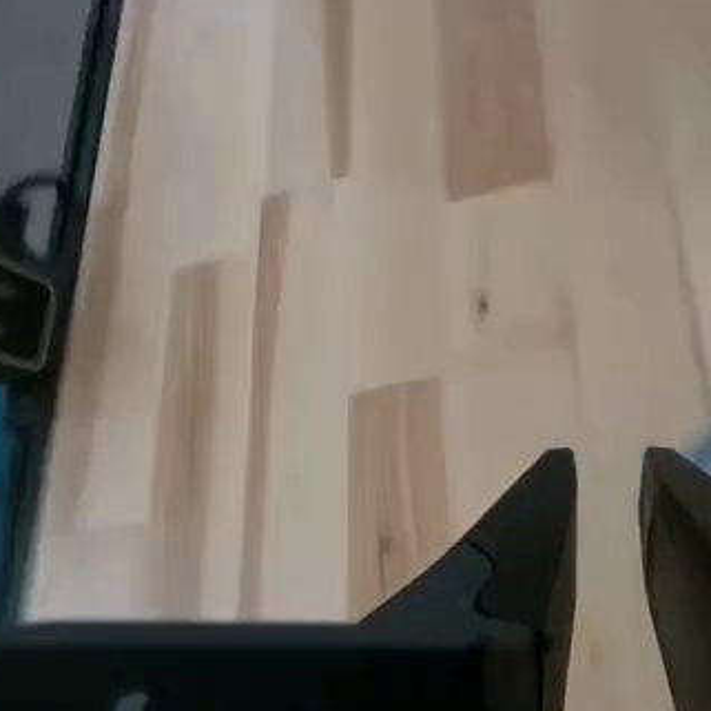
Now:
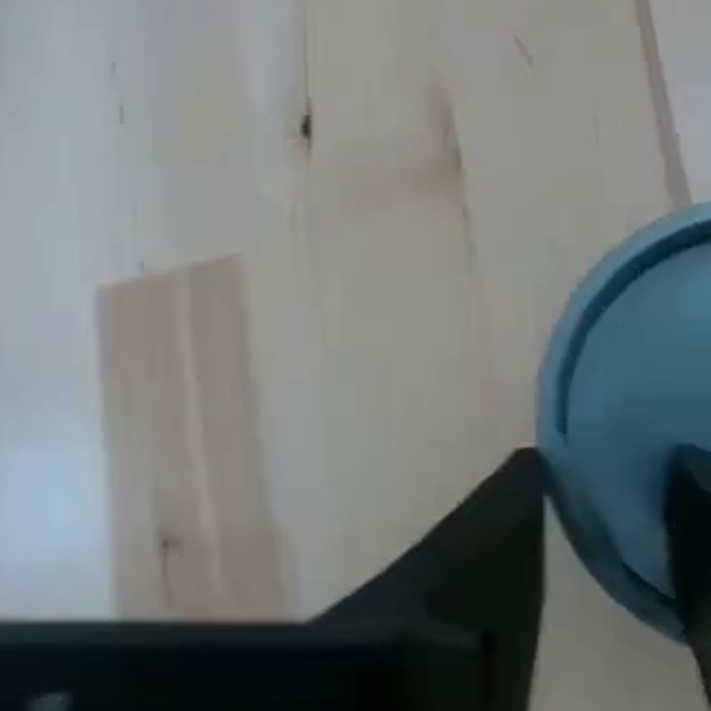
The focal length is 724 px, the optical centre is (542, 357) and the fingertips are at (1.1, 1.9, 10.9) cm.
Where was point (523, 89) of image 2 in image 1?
[611, 301]
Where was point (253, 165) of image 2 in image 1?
[452, 326]
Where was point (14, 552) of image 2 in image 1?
[285, 550]
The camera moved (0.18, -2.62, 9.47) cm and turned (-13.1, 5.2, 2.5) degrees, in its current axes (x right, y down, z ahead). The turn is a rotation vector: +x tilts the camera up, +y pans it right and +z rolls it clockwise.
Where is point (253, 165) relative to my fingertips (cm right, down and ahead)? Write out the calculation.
In image 1: (452, 326)
Lens distortion: small
Without the rotation = (452, 326) rotated by (13.1, -5.2, -2.5) degrees = (374, 159)
Parallax in x = 374 - 253 = 121 px
Pixels from centre = 374 - 542 = -168 px
Depth = (focal length * move right - pixels from centre * move ahead) / parallax = (724 * 0.18 - (-168) * 9.47) / 121 = (130.32 - (-1590.96)) / 121 = 1721.28 / 121 = 14.2 cm
Right of the camera = (x - centre x) * depth / focal length = (253 - 542) * 14.2 / 724 = -5.7 cm
Down from the camera = (y - centre y) * depth / focal length = (165 - 357) * 14.2 / 724 = -3.8 cm
From the fingertips = (right, down, depth) - fingertips = (-5.7, -3.8, 14.2) - (1.1, 1.9, 10.9) = (-6.8, -5.7, 3.3) cm
If I closed now, would that point be between the fingertips? no
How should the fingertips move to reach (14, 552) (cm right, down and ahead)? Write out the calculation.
In image 1: (285, 550)
Lens distortion: small
Without the rotation = (285, 550) rotated by (13.1, -5.2, -2.5) degrees = (224, 396)
Parallax in x = 224 - 14 = 210 px
Pixels from centre = 224 - 542 = -318 px
Depth = (focal length * move right - pixels from centre * move ahead) / parallax = (724 * 0.18 - (-318) * 9.47) / 210 = (130.32 - (-3011.46)) / 210 = 3141.78 / 210 = 15.0 cm
Right of the camera ≈ -11.1 cm
Down from the camera ≈ 4.1 cm
From the fingertips = (right, down, depth) - fingertips = (-11.1, 4.1, 15.0) - (1.1, 1.9, 10.9) = (-12.2, 2.2, 4.1) cm
If I closed now, would that point be between the fingertips? no
